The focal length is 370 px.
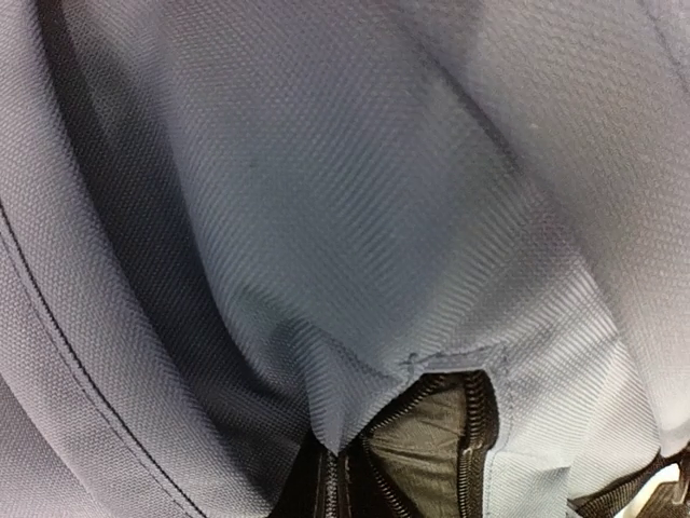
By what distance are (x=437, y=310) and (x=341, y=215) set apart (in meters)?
0.031

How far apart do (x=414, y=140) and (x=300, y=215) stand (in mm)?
28

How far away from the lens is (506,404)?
0.098 m

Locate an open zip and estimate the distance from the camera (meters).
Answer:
(474,432), 0.098 meters

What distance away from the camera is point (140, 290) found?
0.255ft

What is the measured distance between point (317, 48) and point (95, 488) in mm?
123

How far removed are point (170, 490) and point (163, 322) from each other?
0.045 metres

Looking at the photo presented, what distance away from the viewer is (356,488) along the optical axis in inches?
2.53

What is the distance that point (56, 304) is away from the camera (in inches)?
2.52

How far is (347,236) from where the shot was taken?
0.250ft

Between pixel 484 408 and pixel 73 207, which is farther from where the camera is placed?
pixel 484 408

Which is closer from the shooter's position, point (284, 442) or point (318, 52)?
point (318, 52)

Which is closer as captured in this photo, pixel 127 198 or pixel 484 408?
pixel 127 198

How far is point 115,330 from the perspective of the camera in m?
0.069

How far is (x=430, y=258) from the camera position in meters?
0.077

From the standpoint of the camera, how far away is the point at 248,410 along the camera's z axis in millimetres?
88

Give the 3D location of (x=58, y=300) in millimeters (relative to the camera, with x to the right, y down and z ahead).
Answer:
(-60, 10, 64)

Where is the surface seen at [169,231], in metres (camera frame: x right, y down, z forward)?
(-0.039, -0.005, 0.080)
